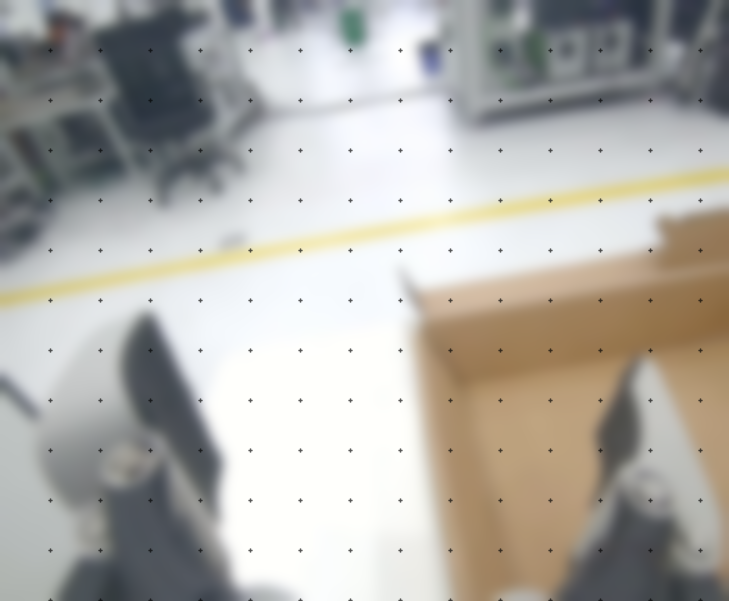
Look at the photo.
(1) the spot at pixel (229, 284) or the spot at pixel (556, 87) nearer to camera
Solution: the spot at pixel (229, 284)
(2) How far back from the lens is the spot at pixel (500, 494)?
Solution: around 30 centimeters
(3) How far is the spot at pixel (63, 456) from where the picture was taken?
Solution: around 8 centimeters
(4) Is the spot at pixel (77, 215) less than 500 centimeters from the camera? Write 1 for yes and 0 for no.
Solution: 1
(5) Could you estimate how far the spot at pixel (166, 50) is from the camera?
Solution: around 283 centimeters
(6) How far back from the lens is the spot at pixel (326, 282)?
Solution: around 188 centimeters
